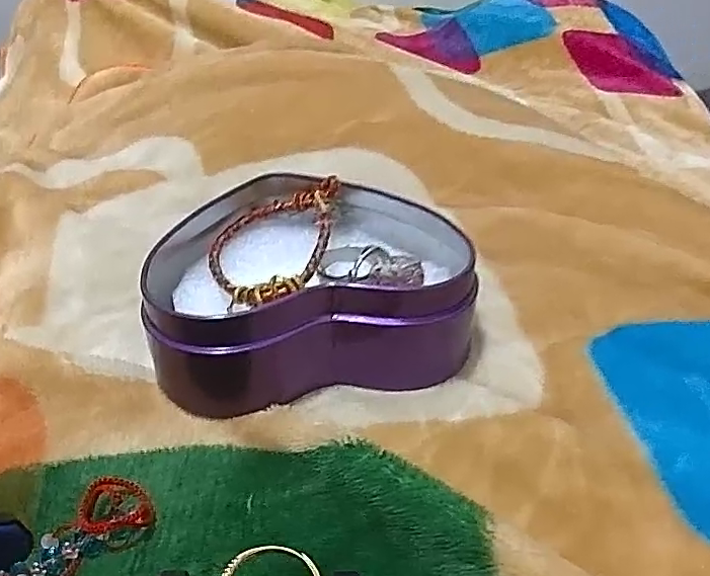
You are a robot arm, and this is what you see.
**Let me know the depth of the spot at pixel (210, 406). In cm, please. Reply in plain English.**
About 17.1 centimeters.

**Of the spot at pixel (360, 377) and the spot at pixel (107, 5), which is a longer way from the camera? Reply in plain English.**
I think the spot at pixel (107, 5).

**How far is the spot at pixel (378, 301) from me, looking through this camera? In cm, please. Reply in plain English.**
About 17.1 centimeters.

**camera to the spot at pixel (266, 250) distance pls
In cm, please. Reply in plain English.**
It's roughly 21.2 centimeters from the lens.

